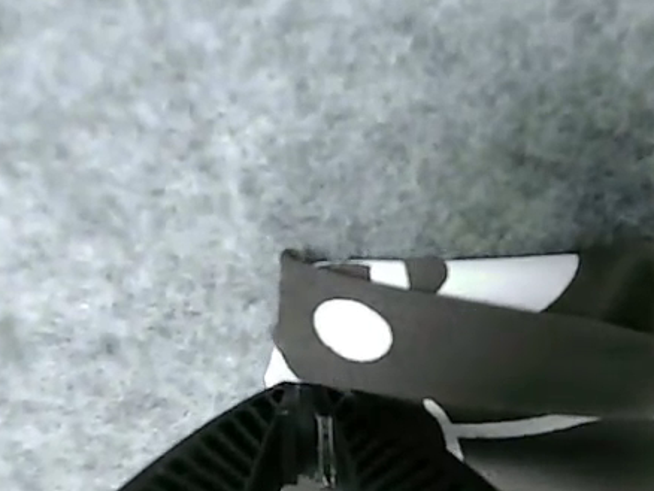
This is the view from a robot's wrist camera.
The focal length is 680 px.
please estimate depth for point <499, 33> Answer: 8.7 centimeters
Tell me the distance from the viewpoint to point <290, 463>. Answer: 11.2 centimeters
From the camera's point of view, is point <354, 375> or point <409, 15> farther away? Answer: Point <354, 375>
In this picture, how far from the camera is point <184, 24>? Answer: 8.7 centimeters
How far back from the lens is point <91, 147>? Answer: 9.5 centimeters
